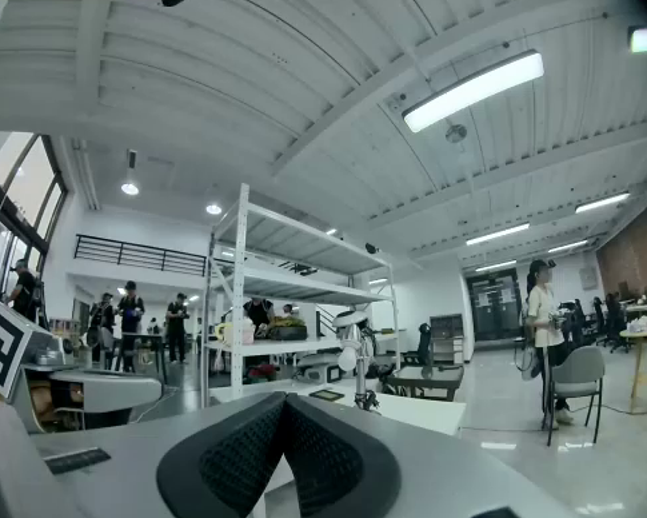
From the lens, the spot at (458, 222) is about 3.54 metres away.
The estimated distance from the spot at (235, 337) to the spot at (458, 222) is 4.13 metres.
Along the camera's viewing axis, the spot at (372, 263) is 2.35 metres out.
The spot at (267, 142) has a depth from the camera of 1.83 metres.
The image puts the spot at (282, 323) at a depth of 1.50 metres.
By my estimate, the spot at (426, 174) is 2.43 metres from the camera.
